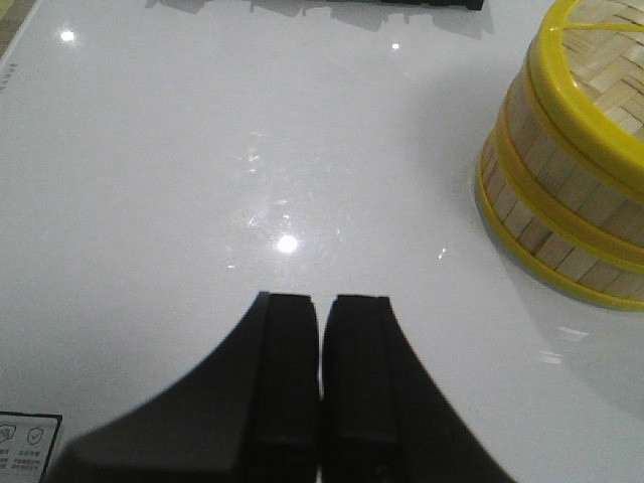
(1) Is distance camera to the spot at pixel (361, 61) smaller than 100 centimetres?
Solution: yes
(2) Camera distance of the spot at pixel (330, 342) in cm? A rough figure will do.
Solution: 10 centimetres
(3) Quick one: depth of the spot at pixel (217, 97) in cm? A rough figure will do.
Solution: 50 centimetres
